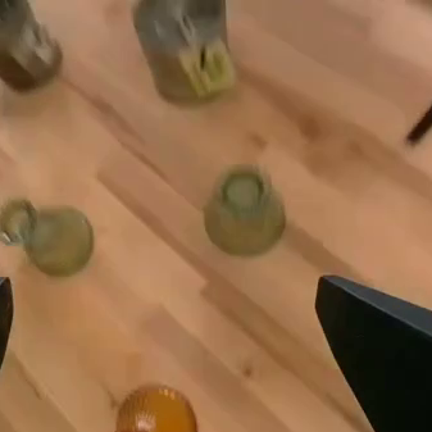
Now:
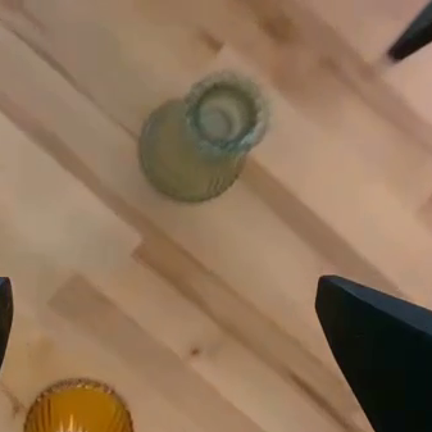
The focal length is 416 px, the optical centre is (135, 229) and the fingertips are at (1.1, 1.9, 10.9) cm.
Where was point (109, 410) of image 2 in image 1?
[179, 411]
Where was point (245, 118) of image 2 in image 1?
[258, 192]
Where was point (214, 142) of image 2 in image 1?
[243, 210]
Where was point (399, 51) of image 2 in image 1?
[414, 136]
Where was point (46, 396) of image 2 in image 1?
[135, 396]
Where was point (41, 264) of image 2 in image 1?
[136, 298]
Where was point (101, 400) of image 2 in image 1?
[173, 402]
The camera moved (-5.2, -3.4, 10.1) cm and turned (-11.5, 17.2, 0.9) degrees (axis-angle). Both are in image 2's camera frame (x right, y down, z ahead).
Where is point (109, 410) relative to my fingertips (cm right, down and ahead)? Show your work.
Same point in image 1: (179, 411)
Lens distortion: small
Corrected for the turn = (179, 411) rotated by (11.5, -17.2, -0.9) degrees = (56, 320)
Parallax in y = 320 - 410 = -90 px
Pixels from centre = 320 - 229 = 91 px
Depth = (focal length * move down - pixels from centre * move ahead) / parallax = (416 * (-3.4) - 91 * 10.1) / (-90) = (-1414.4 - 919.1) / (-90) = -2333.5 / (-90) = 25.9 cm
Right of the camera ≈ -1.7 cm
Down from the camera ≈ 11.4 cm
Offset = (right, down, depth) - fingertips = (-1.7, 11.4, 25.9) - (1.1, 1.9, 10.9) = (-2.8, 9.5, 15.0) cm
Would closing now pinch that exact spot? no
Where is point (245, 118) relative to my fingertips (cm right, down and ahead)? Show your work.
Same point in image 1: (258, 192)
Lens distortion: small
Corrected for the turn = (258, 192) rotated by (11.5, -17.2, -0.9) degrees = (130, 107)
Parallax in x = 130 - 245 = -115 px
Pixels from centre = 130 - 135 = -5 px
Depth = (focal length * move right - pixels from centre * move ahead) / parallax = (416 * (-5.2) - (-5) * 10.1) / (-115) = (-2163.2 - (-50.5)) / (-115) = -2112.7 / (-115) = 18.4 cm
Right of the camera = (x - centre x) * depth / focal length = (245 - 135) * 18.4 / 416 = 4.9 cm
Down from the camera = (y - centre y) * depth / focal length = (118 - 229) * 18.4 / 416 = -4.9 cm
Offset = (right, down, depth) - fingertips = (4.9, -4.9, 18.4) - (1.1, 1.9, 10.9) = (3.8, -6.8, 7.5) cm
Would closing now pinch that exact spot? no
